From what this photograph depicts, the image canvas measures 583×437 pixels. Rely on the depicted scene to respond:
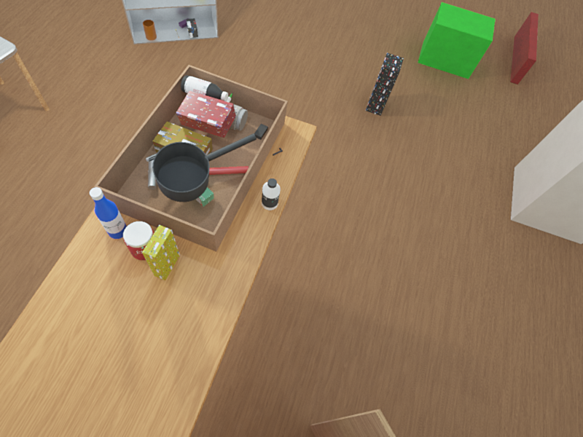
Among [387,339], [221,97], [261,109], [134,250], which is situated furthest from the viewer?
[387,339]

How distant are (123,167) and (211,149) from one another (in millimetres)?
310

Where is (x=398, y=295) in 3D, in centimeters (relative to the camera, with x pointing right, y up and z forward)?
(58.3, -42.0, 222.6)

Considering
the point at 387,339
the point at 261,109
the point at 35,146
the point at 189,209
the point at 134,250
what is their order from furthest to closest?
the point at 35,146
the point at 387,339
the point at 261,109
the point at 189,209
the point at 134,250

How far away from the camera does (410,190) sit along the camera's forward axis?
2574mm

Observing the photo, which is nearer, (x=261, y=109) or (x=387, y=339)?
(x=261, y=109)

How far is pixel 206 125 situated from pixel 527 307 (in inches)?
79.04

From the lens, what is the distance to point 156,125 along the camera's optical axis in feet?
4.749

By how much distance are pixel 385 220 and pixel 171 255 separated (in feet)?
5.074

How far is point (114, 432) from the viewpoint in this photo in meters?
1.040

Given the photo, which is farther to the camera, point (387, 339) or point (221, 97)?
point (387, 339)

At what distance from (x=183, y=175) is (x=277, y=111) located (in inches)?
17.81

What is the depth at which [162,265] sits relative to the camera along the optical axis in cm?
116.4

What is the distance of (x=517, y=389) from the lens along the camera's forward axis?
2.056m

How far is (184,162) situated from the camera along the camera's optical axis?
1.353 metres

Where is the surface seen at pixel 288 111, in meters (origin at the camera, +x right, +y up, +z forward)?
(-0.017, 0.733, 2.779)

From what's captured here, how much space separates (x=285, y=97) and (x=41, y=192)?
162.3cm

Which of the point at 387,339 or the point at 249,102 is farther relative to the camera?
the point at 387,339

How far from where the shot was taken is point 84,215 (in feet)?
7.364

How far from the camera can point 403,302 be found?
2209 mm

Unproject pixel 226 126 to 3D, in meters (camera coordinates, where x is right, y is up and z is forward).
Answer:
(-0.226, 0.319, 1.409)

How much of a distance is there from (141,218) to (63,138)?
5.088ft

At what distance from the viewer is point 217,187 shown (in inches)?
55.88
